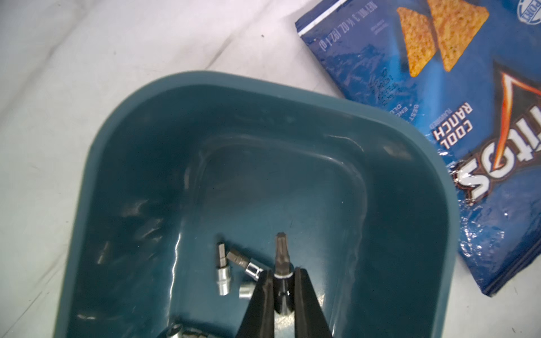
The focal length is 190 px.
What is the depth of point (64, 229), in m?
0.136
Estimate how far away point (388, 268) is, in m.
0.121
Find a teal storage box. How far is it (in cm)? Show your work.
Pixel: (292, 96)
Edges: (77, 204), (458, 204)
Apparent span = 458 - 77 = 381 px
Physical span ≈ 16.1 cm
Depth = focal length · physical span / apparent span = 190 · 16.1 / 381 = 8.0 cm
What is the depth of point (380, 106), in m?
0.128
